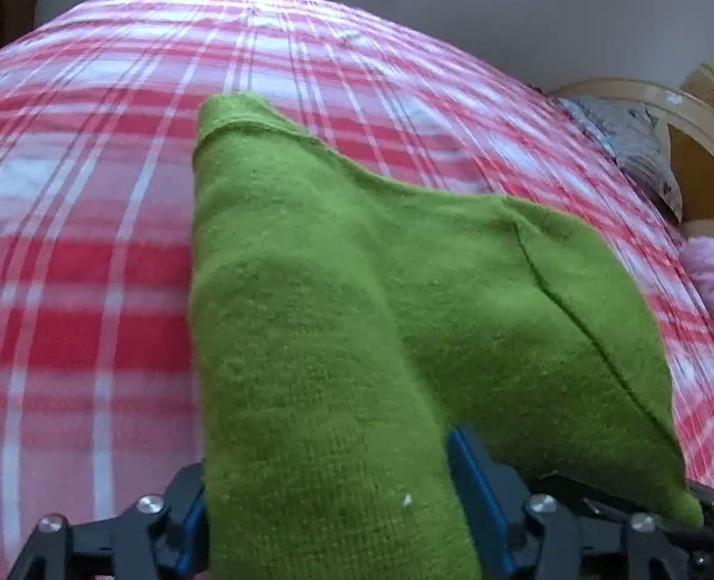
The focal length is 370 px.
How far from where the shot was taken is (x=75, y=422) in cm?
9.9

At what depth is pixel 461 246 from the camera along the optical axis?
6.44 inches

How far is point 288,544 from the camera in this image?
0.061 meters

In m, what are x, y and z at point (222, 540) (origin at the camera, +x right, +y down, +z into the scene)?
(-0.029, 0.054, 0.063)

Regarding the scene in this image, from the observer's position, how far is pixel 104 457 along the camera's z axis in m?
0.097

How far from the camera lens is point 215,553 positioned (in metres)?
0.063

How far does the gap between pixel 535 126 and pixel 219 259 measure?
2.646 feet

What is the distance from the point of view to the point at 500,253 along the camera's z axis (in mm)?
162

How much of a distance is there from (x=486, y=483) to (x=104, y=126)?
0.290 m

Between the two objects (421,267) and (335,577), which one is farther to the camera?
(421,267)

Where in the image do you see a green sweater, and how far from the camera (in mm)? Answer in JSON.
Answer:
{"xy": [356, 348], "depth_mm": 94}

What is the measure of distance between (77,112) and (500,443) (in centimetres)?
32.9

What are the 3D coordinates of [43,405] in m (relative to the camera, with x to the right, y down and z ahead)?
(-0.117, 0.039, 0.096)

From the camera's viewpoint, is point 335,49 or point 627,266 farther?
point 335,49

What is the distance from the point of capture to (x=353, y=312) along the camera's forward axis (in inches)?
4.03

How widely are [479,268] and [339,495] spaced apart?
11.5 cm

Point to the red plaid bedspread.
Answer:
(23, 257)

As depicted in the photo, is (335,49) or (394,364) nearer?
(394,364)

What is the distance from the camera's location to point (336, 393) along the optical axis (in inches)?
3.27
